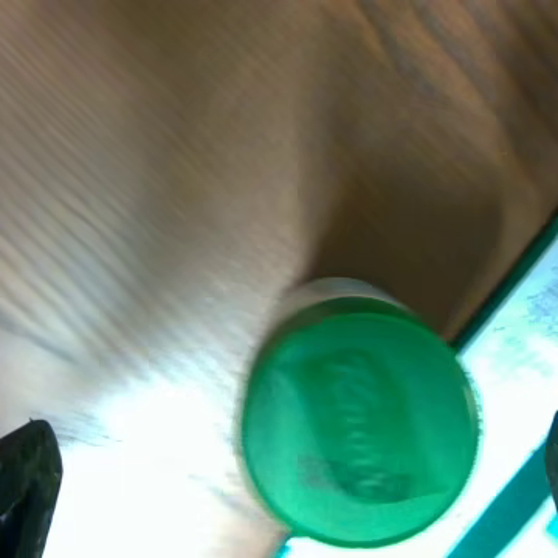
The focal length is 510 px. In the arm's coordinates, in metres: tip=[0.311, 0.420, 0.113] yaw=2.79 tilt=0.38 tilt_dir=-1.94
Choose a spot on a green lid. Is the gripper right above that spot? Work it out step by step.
Green lid: pixel (361, 423)
Going straight down, the gripper lands at: (292, 397)
Gap right in the image: about 0.019 m
Gap up in the image: about -0.006 m
Image right, in the arm's axes = (cos(yaw), sin(yaw)) = (cos(2.79), sin(2.79)) = (-0.939, 0.344)
Image up, in the arm's axes = (-sin(yaw), cos(yaw)) = (-0.344, -0.939)
Move = gap right * image right + gap up * image up = 0.019 * (-0.939, 0.344) + (-0.006) * (-0.344, -0.939) = (-0.016, 0.012) m
Target = tip + move = (0.311, 0.420) + (-0.016, 0.012) = (0.295, 0.432) m
Distance to move = sqrt((-0.016)^2 + 0.012^2) = 0.02000 m
Lined up (within 0.02 m)? 0.02000 >= 0.02, so no
